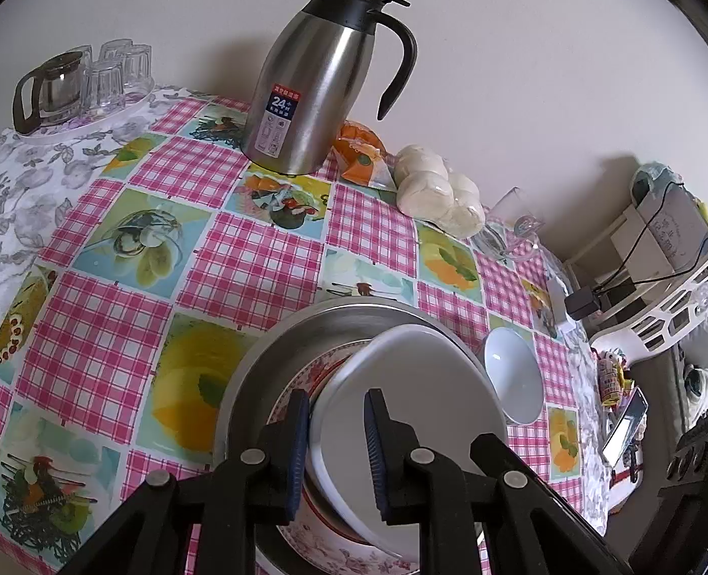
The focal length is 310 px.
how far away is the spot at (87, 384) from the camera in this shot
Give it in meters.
approximately 0.16 meters
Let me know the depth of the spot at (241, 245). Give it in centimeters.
approximately 30 centimeters
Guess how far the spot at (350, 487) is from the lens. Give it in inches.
approximately 5 inches
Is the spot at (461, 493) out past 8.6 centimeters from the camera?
no
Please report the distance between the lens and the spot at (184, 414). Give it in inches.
approximately 8 inches
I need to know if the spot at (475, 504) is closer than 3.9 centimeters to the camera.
no
